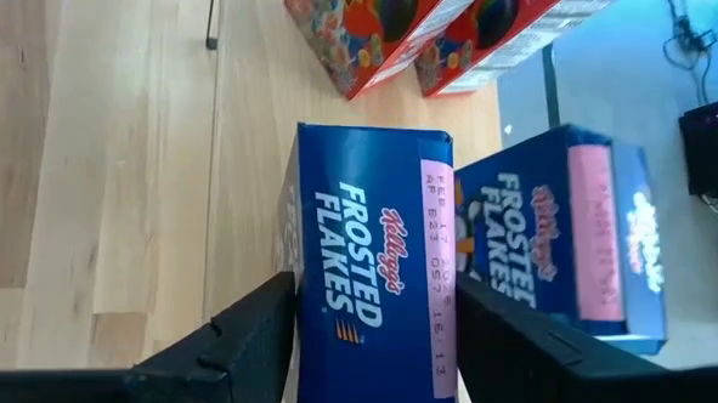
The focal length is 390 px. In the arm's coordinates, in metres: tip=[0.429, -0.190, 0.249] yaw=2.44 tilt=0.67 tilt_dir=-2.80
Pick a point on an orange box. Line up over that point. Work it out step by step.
Orange box: at (368, 35)
Where the gripper would land: (375, 285)
Error right in the picture ≈ 0.026 m
Error up in the picture ≈ 0.123 m
Picture right, in the arm's axes = (cos(yaw), sin(yaw)) = (cos(2.44), sin(2.44)) = (-0.764, 0.645)
Picture up, in the arm's axes = (-sin(yaw), cos(yaw)) = (-0.645, -0.764)
Move = error right * picture right + error up * picture up = 0.026 * (-0.764, 0.645) + 0.123 * (-0.645, -0.764) = (-0.099, -0.077) m
New position = tip + move = (0.429, -0.190) + (-0.099, -0.077) = (0.330, -0.267) m
Distance to move = sqrt((-0.099)^2 + (-0.077)^2) = 0.125 m
Lined up already (within 0.02 m)? 0.125 >= 0.02, so no
